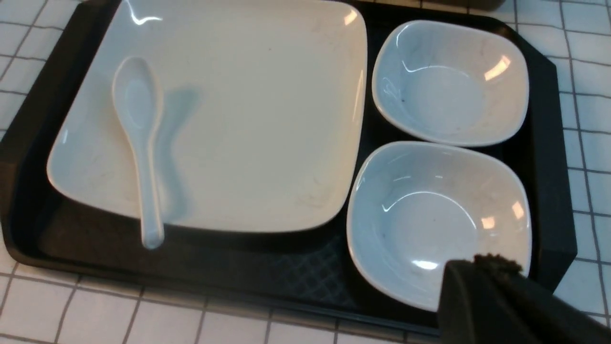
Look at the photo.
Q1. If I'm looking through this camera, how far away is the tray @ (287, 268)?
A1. 326 mm

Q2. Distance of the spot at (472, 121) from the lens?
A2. 386 mm

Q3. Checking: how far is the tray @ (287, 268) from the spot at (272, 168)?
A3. 87 mm

